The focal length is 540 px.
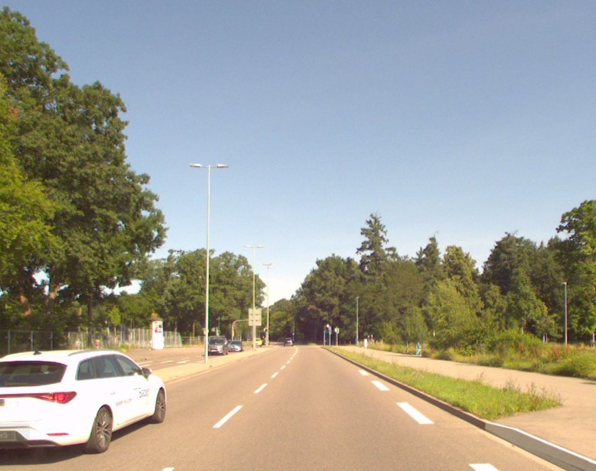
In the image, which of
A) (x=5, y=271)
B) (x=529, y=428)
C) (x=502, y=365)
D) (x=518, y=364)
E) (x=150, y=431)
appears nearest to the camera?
(x=529, y=428)

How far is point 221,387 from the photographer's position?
57.2ft

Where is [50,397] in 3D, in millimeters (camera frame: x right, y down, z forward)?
(-2865, 1848, 6104)

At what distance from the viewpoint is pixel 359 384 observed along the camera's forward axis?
16.6 metres

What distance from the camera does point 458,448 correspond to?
6.74 metres

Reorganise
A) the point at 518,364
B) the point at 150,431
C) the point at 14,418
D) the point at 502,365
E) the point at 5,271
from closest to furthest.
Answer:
the point at 14,418
the point at 150,431
the point at 518,364
the point at 502,365
the point at 5,271

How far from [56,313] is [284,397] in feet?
148

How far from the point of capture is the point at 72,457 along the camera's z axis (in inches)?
243

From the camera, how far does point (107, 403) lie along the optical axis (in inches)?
296

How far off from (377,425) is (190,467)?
150 inches

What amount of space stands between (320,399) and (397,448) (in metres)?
6.15

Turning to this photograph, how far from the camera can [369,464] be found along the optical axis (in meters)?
6.01

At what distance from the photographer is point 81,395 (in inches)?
267

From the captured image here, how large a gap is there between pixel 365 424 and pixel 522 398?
341cm

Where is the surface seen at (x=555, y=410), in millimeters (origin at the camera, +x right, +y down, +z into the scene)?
(4752, 3158, 9346)

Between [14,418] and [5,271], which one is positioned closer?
[14,418]

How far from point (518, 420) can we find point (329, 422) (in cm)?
319

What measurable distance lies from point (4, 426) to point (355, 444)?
4386mm

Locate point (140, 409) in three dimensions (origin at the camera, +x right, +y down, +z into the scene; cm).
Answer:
(-264, 289, 878)

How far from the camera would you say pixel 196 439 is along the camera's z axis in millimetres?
7944

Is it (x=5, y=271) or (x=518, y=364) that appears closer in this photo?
(x=518, y=364)

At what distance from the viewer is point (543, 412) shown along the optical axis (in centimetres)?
915

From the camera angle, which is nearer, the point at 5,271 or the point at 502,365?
the point at 502,365
